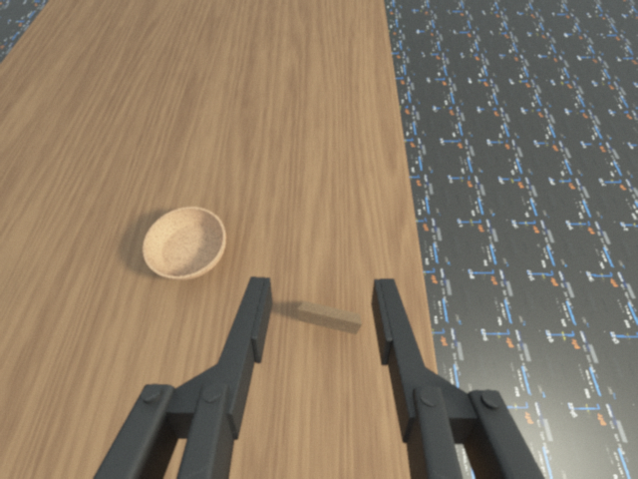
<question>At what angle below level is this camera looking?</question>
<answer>62°</answer>
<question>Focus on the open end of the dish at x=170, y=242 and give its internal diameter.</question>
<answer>86 mm</answer>
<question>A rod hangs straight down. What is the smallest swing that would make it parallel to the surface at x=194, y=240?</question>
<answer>90°</answer>
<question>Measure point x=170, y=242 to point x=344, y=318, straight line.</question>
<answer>228 mm</answer>
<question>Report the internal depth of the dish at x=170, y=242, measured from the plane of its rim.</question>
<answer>23 mm</answer>
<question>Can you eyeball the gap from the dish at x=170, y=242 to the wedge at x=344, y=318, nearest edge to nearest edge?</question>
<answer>106 mm</answer>
